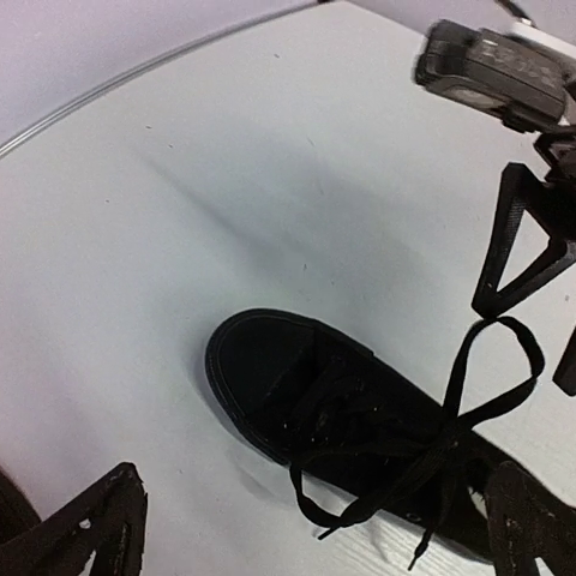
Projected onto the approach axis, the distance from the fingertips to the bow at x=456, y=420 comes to 91 millimeters.
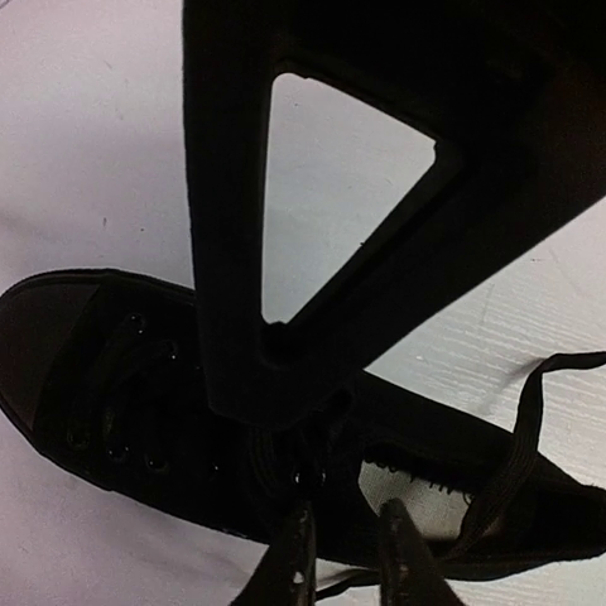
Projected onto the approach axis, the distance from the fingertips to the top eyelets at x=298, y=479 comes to 18 millimeters.
